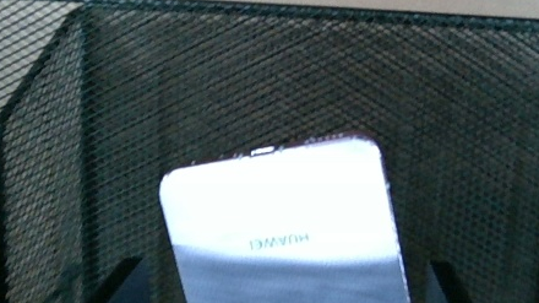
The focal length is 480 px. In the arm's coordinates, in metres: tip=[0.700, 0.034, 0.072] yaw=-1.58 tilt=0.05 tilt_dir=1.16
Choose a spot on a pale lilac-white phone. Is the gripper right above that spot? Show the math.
Pale lilac-white phone: at (276, 222)
Where the gripper would land: (291, 272)
Offset right in the picture ≈ -0.003 m
Offset up in the picture ≈ 0.022 m
Picture right, in the arm's axes = (cos(yaw), sin(yaw)) = (cos(-1.58), sin(-1.58)) = (-0.009, -1.000)
Picture up, in the arm's axes = (-sin(yaw), cos(yaw)) = (1.000, -0.009)
Move = offset right × picture right + offset up × picture up = -0.003 × (-0.009, -1.000) + 0.022 × (1.000, -0.009) = (0.022, 0.003) m
New position = tip + move = (0.700, 0.034) + (0.022, 0.003) = (0.722, 0.037) m
Distance to move = √(0.022² + 0.003²) = 0.022 m
Lined up (within 0.02 m)? 0.022 ≥ 0.02, so no
